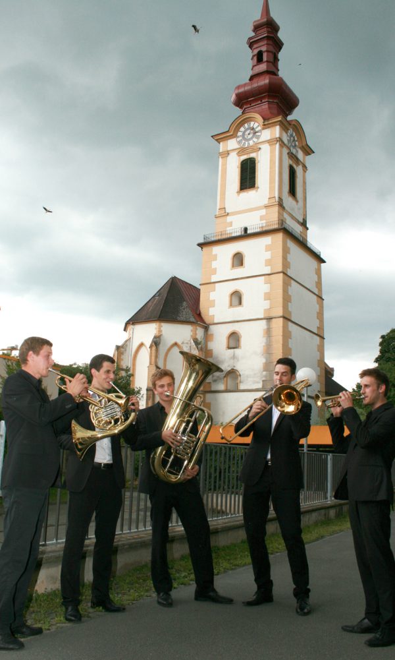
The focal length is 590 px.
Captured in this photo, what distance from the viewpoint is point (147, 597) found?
208 inches

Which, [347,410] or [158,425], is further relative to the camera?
[158,425]

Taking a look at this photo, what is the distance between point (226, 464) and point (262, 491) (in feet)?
10.9

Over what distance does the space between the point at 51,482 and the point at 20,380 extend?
2.54ft

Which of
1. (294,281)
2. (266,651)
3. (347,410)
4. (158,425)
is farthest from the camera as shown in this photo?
(294,281)

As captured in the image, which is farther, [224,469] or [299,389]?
[224,469]

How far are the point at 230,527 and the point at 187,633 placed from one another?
3.99 m

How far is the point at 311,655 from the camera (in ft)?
12.5

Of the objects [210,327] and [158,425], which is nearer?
[158,425]

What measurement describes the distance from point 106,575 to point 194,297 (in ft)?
127

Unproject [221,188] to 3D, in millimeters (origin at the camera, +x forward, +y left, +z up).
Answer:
(42688, -1744, 10228)

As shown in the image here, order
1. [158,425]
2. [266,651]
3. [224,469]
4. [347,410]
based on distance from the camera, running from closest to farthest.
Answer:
1. [266,651]
2. [347,410]
3. [158,425]
4. [224,469]

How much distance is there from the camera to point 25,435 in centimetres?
423

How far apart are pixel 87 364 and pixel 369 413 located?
2982cm

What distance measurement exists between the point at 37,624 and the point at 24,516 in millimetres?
919

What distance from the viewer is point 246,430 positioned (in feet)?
18.0

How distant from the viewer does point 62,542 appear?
5598 mm

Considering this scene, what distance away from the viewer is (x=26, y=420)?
14.0ft

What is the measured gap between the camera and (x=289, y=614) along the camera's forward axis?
4.79 meters

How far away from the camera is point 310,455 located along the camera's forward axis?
12344 millimetres

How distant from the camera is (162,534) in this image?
5.28 metres

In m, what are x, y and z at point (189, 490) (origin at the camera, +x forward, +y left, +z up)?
(5.37, 0.07, -1.47)

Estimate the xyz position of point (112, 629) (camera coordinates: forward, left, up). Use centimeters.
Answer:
(428, 62, -217)
